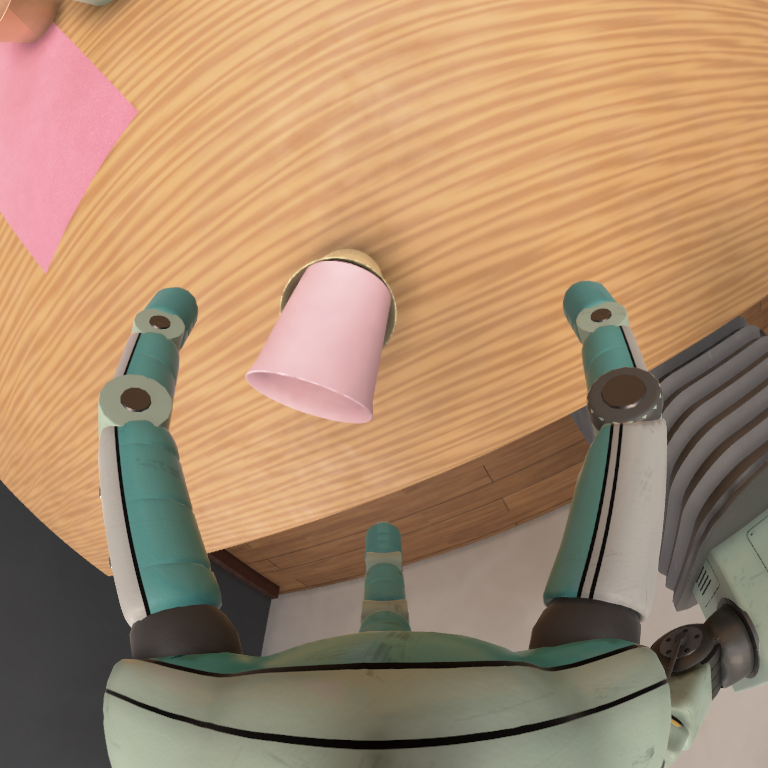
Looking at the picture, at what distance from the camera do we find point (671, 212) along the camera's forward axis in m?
0.28

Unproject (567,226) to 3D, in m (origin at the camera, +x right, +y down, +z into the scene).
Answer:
(0.178, -0.153, 0.299)

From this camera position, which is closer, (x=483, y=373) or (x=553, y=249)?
(x=553, y=249)

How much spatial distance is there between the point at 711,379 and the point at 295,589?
8.085 feet

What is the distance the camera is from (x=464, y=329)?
35.9cm

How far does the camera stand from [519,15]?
0.621 ft

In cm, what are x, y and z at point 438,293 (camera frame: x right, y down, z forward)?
(5.2, -8.7, 33.9)

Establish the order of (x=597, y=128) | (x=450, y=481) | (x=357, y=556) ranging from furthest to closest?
(x=357, y=556)
(x=450, y=481)
(x=597, y=128)

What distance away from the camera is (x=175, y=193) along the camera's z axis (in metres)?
0.28

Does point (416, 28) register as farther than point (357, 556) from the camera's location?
No

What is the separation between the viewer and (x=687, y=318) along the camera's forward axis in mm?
343

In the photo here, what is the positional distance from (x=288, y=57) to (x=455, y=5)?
6.13 inches

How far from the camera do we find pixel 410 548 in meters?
1.82

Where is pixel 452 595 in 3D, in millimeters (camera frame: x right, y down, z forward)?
(348, 1074, 1612)

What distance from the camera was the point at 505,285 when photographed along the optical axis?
334 millimetres

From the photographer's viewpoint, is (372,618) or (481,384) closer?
(372,618)

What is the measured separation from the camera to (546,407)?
0.41 m

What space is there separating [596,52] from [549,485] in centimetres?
169.8

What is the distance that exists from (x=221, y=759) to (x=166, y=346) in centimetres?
9.1

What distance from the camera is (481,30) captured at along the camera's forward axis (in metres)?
0.20

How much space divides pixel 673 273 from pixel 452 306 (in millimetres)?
276

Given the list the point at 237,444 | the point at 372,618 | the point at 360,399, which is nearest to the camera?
the point at 372,618

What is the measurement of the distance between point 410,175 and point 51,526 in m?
1.11
